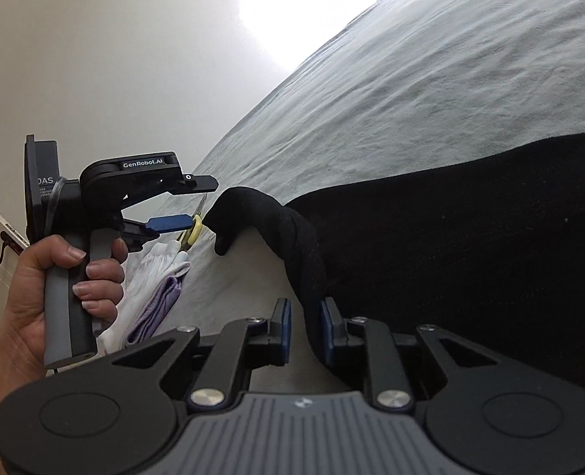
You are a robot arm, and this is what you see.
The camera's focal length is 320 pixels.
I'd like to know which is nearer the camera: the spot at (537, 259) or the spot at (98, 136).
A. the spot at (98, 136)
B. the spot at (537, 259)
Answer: B.
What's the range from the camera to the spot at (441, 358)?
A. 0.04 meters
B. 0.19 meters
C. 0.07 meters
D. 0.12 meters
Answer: C.
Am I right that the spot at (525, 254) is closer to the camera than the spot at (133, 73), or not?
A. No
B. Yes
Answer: B.
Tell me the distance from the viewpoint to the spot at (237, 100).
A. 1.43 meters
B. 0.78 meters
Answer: A.
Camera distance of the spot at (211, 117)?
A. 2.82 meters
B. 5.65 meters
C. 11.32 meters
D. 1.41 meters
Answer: D.
